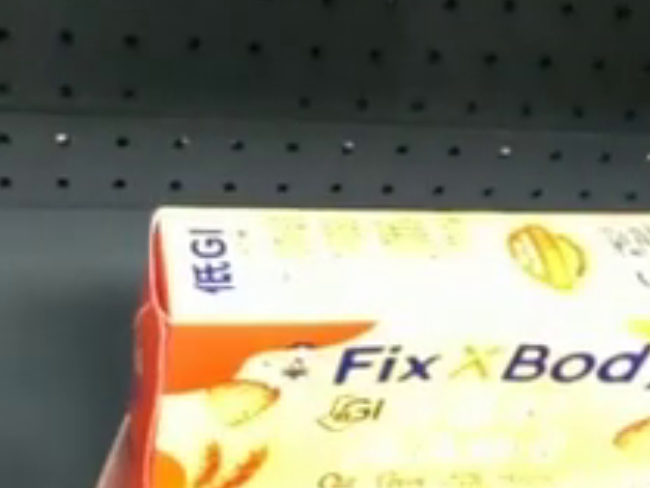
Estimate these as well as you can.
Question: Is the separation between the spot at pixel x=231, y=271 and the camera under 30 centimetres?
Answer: Yes.

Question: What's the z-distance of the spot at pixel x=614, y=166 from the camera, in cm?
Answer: It's about 46.6 centimetres away.

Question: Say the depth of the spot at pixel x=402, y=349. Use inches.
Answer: Estimated at 9.7 inches.

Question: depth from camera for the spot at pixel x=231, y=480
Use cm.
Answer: The spot at pixel x=231, y=480 sits about 27.5 centimetres away.

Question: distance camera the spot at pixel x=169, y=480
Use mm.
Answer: Around 270 millimetres.

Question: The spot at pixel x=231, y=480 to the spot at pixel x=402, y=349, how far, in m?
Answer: roughly 0.065 metres

